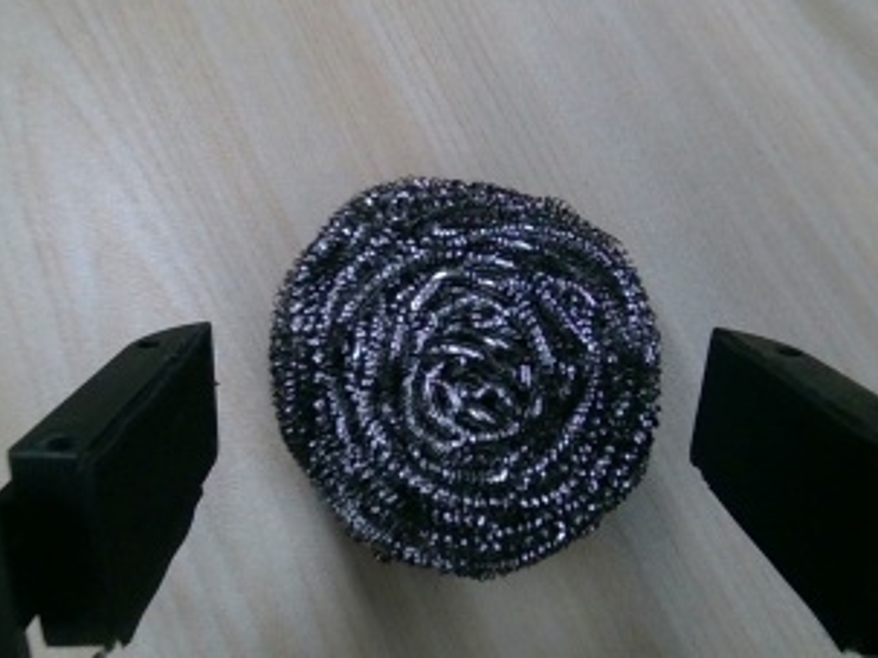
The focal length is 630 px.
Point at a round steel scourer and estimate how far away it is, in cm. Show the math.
Position in the image: (465, 334)
Edge pixels: (448, 571), (480, 184)
Size in the image = √((480 − 448)² + (571 − 184)²) = 388 px
Real size ≈ 5.8 cm
Depth = focal length × real size ÷ size in the image = 630 × 5.8 ÷ 388 = 9.4 cm
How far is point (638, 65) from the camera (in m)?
0.13
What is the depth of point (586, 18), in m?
0.13
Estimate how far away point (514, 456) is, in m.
0.09
